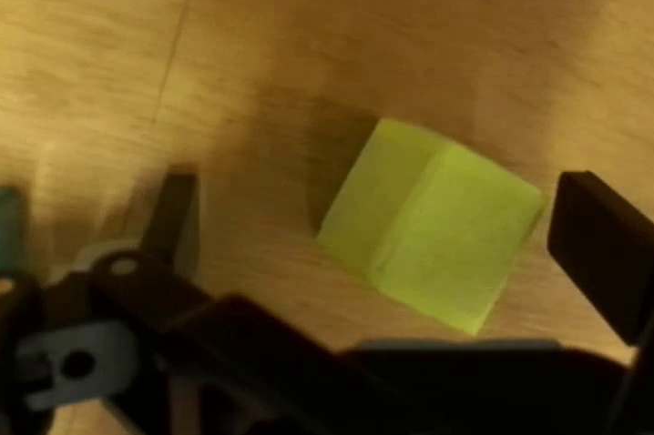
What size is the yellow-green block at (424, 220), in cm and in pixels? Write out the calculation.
Real size ≈ 4.1 cm
Edges: (345, 180), (512, 265)
Size in pixels = √((512 − 345)² + (265 − 180)²) = 187 px
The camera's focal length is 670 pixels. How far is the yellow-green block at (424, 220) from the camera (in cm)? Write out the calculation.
Distance = focal length × real size ÷ size in pixels = 670 × 4.1 ÷ 187 = 14.7 cm
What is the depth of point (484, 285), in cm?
13.9
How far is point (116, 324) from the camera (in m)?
0.11
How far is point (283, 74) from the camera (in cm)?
15.9
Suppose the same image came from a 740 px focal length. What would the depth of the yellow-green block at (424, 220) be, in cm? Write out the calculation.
Distance = focal length × real size ÷ size in pixels = 740 × 4.1 ÷ 187 = 16.2 cm
